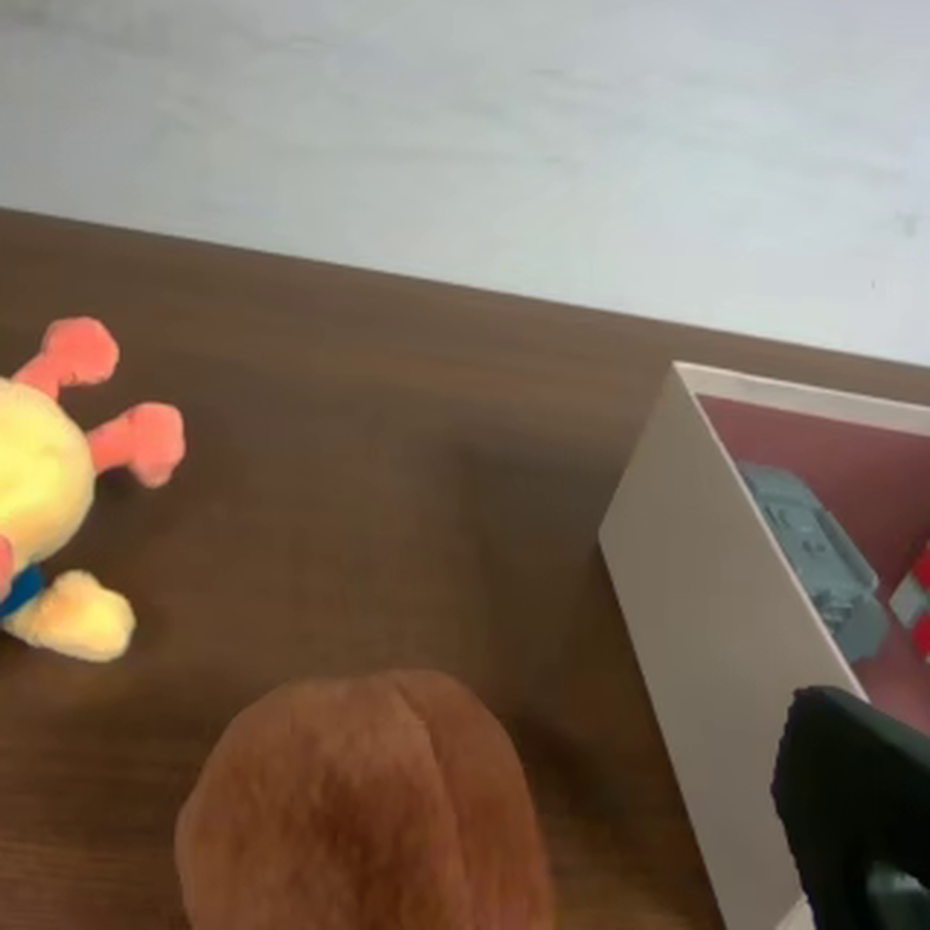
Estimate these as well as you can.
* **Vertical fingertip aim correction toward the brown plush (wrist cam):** down
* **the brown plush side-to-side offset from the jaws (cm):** right by 0.4
